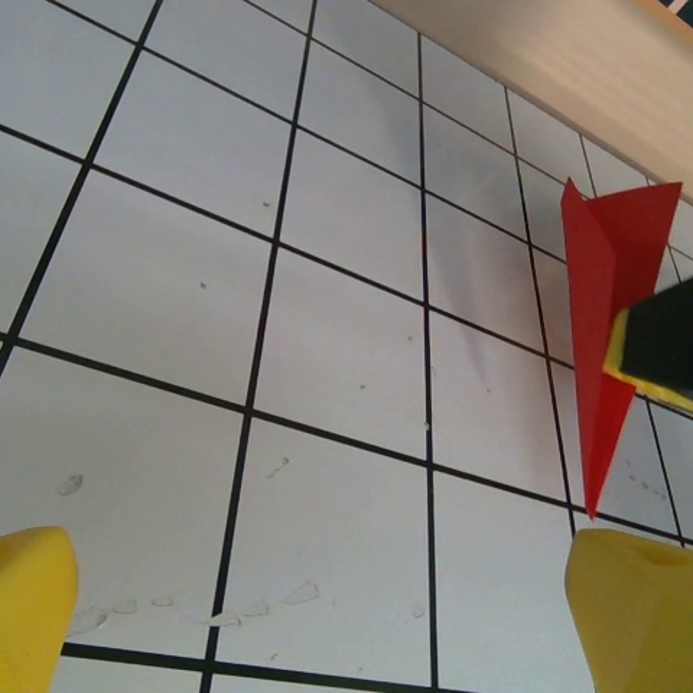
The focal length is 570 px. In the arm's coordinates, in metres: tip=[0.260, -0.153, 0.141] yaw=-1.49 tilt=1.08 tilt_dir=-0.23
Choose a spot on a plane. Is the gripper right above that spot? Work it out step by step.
Plane: pixel (607, 311)
Where the gripper would land: (123, 623)
Offset right in the picture ≈ 0.203 m
Offset up in the picture ≈ 0.151 m
Picture right, in the arm's axes = (cos(yaw), sin(yaw)) = (cos(-1.49), sin(-1.49)) = (0.081, -0.997)
Picture up, in the arm's axes = (-sin(yaw), cos(yaw)) = (0.997, 0.081)
Move = offset right · picture right + offset up · picture up = 0.203 · (0.081, -0.997) + 0.151 · (0.997, 0.081) = (0.167, -0.190) m
Target = tip + move = (0.260, -0.153) + (0.167, -0.190) = (0.427, -0.343) m
Length of the move = √(0.167² + (-0.190)²) = 0.253 m
Lined up (within 0.02 m)? 0.253 ≥ 0.02, so no
